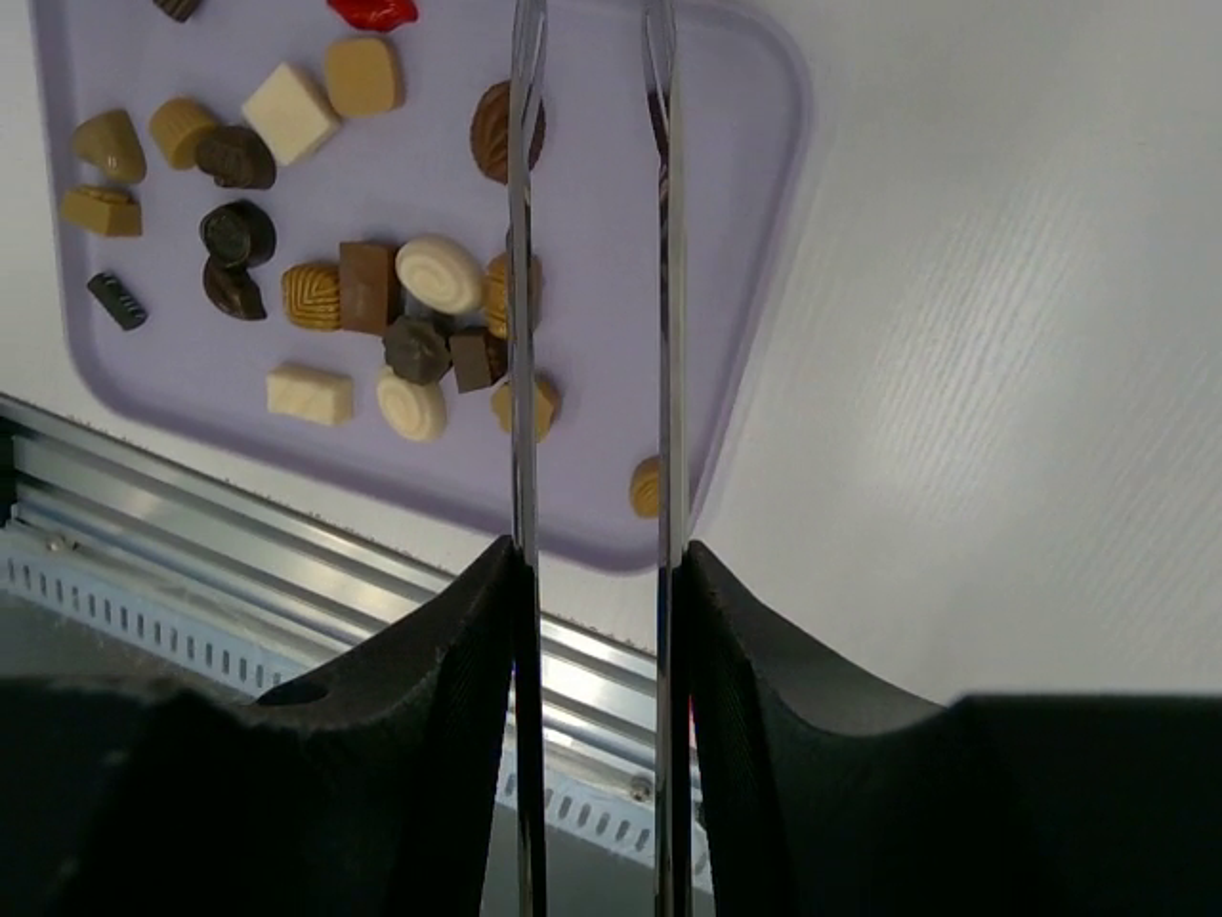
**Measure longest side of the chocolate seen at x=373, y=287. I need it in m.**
0.036

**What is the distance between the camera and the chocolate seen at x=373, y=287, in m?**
0.297

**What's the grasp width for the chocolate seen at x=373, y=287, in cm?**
2.4

